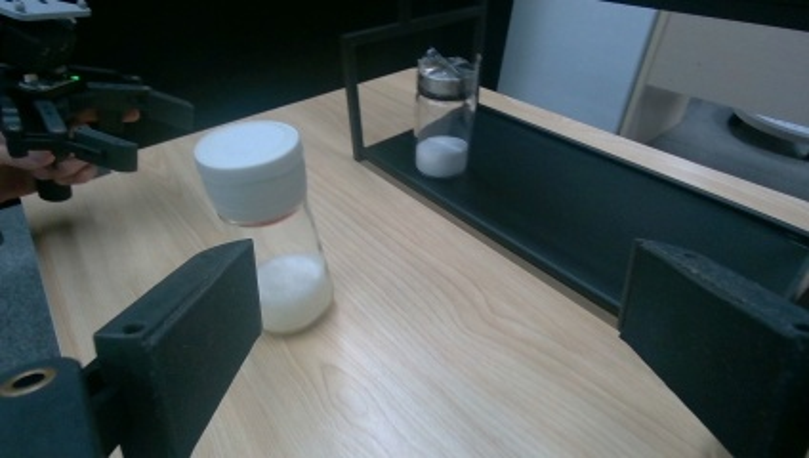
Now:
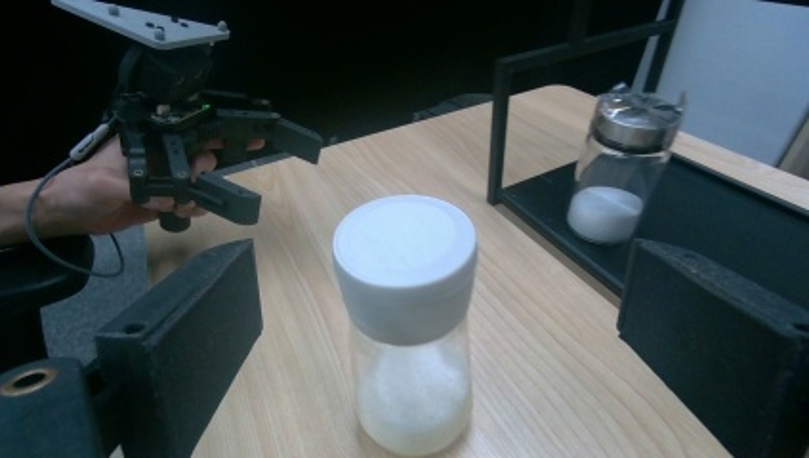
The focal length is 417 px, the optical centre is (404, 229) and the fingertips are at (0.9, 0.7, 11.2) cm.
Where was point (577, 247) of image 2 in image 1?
[423, 183]
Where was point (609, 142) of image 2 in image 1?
[429, 94]
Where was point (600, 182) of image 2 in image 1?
[434, 131]
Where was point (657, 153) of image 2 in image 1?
[464, 101]
